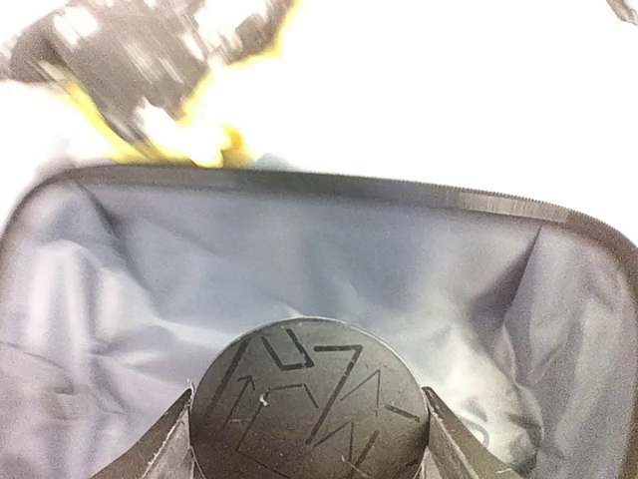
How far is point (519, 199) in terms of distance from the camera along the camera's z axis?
0.441ft

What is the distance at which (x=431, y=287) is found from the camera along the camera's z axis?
0.20m

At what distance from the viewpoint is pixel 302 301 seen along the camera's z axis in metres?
0.23

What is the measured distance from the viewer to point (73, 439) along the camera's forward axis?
0.632 ft

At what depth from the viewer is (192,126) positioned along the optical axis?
0.17 m

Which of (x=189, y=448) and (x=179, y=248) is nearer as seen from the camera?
(x=189, y=448)

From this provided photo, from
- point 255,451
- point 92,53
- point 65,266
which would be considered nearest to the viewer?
point 255,451

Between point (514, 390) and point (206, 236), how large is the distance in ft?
0.80

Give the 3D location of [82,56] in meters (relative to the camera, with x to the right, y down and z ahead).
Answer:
(-0.133, -0.104, 0.150)

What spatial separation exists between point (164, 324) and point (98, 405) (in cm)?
9.3

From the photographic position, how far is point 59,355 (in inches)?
8.19

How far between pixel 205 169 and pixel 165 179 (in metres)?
0.03

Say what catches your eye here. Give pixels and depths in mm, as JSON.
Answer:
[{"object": "round black disc", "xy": [310, 399], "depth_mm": 73}]

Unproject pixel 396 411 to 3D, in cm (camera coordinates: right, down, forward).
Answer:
(2.1, 4.3, 7.2)

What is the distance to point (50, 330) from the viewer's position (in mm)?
207

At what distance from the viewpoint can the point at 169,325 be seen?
256 millimetres

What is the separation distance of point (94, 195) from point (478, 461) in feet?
0.80
